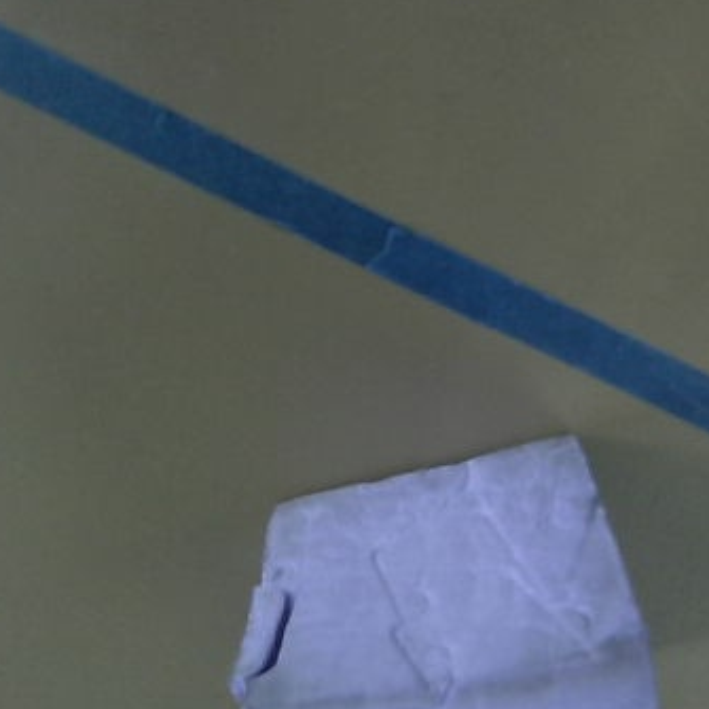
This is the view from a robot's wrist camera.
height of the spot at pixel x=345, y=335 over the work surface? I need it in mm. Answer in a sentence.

Its height is 0 mm.

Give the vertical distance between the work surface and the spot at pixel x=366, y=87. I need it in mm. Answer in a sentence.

Its height is 0 mm.

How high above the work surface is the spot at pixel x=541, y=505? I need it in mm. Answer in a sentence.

Its height is 22 mm.

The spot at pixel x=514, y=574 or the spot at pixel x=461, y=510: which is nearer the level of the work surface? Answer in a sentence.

The spot at pixel x=461, y=510 is lower.

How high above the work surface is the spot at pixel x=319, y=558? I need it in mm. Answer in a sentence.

Its height is 23 mm.

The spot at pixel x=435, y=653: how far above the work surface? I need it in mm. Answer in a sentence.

Its height is 53 mm.

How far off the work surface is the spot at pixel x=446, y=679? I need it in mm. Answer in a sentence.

It's 58 mm up.

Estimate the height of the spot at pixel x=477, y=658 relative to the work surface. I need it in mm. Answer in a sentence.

It's 56 mm up.

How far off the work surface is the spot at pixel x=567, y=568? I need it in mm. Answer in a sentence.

It's 40 mm up.

